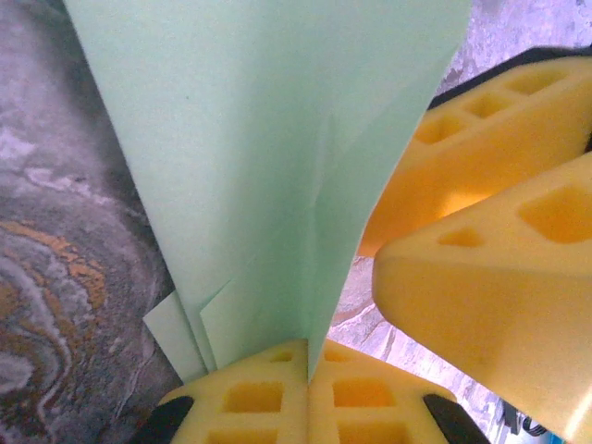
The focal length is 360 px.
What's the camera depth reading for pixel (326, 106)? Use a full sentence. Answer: In camera coordinates, pixel (326, 106) has a depth of 8.1 cm.
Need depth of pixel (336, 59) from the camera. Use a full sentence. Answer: The scene depth at pixel (336, 59) is 8.0 cm.
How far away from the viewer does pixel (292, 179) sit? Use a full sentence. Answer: The camera is separated from pixel (292, 179) by 7.9 cm.
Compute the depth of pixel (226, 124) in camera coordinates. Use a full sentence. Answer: The camera's distance to pixel (226, 124) comes out to 6.7 cm.
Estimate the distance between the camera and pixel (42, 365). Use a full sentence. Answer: The z-distance from the camera to pixel (42, 365) is 5.4 cm.
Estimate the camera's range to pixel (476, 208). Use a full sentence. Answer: Pixel (476, 208) is at a depth of 5.8 cm.
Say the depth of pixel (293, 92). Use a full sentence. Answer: The range from the camera to pixel (293, 92) is 7.5 cm.
